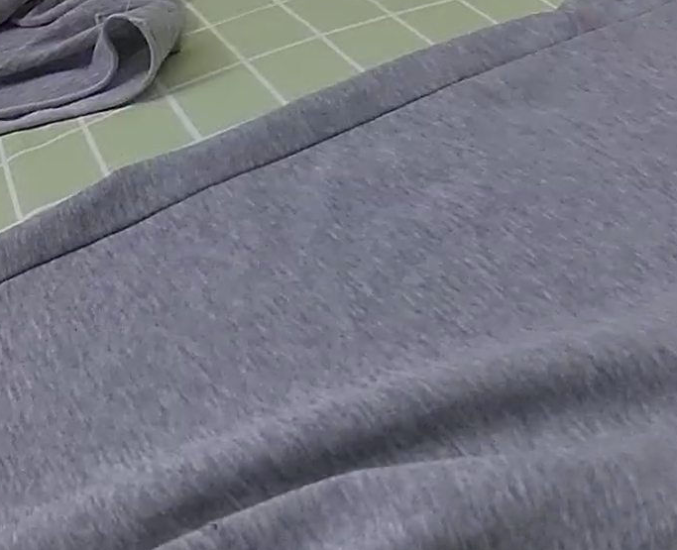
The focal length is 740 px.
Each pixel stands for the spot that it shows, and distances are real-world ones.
line length point 340,40 to point 350,198 ... 0.120 meters
point 36,503 or point 553,107 in front ... Point 36,503
closer one (point 665,279, point 75,184) ... Point 665,279
